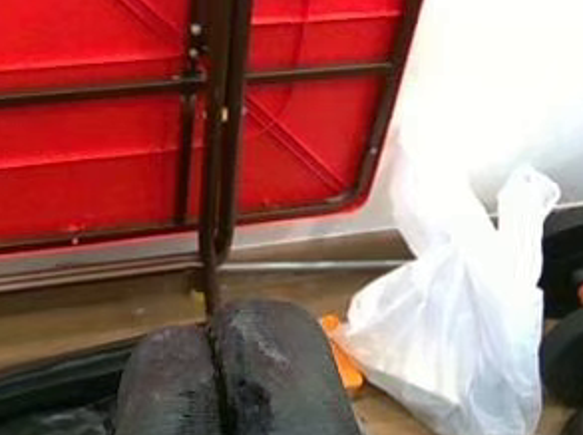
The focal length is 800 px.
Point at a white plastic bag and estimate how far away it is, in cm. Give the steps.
Pixel: (444, 332)
Opposite edges: (429, 426), (470, 190)
Span in the image = sqrt((470 - 429)^2 + (426 - 190)^2) = 240 px
True span: about 31.6 cm
Distance = focal length * true span / span in the image = 800 * 31.6 / 240 = 105.3 cm
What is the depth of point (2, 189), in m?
0.946
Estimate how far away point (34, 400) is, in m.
0.732
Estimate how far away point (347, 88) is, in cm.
97.5
